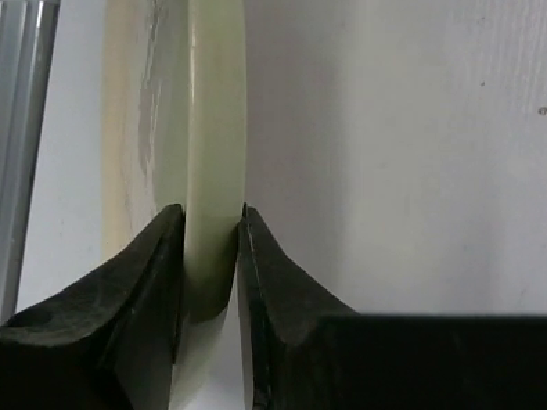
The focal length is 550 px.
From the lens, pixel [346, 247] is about 9 inches away.
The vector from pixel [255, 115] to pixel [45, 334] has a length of 9 inches.
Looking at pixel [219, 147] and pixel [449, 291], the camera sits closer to pixel [219, 147].
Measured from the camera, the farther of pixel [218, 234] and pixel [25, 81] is pixel [25, 81].
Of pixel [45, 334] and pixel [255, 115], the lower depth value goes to pixel [45, 334].
